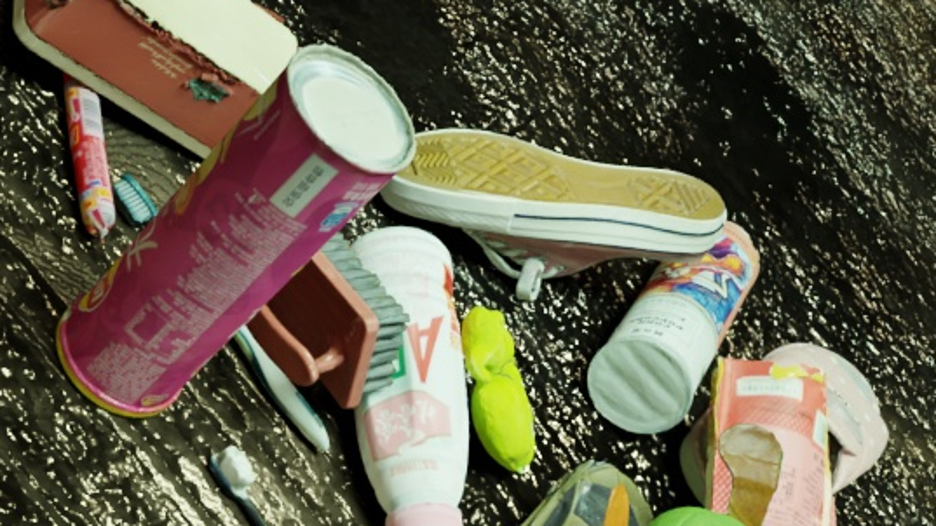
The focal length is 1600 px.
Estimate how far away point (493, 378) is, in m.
0.939
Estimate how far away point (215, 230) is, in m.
0.724
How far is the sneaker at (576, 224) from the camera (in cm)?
107.4
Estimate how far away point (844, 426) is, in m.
1.146
